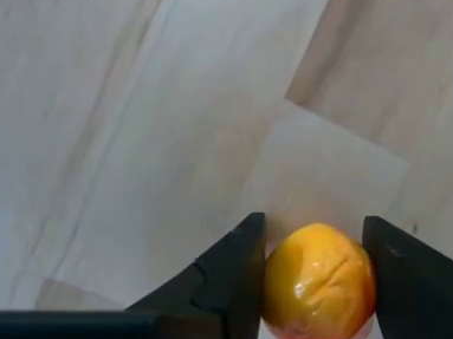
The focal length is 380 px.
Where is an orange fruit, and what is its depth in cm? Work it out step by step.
Pixel: (319, 286)
Endpoints: (274, 333), (361, 246)
Apparent span = √((361 - 274)² + (333 - 246)²) = 123 px
Physical span ≈ 2.9 cm
Distance from the camera = focal length · physical span / apparent span = 380 · 2.9 / 123 = 9.0 cm
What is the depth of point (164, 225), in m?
0.099
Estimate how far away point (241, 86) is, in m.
0.096
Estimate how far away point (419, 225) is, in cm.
11.3
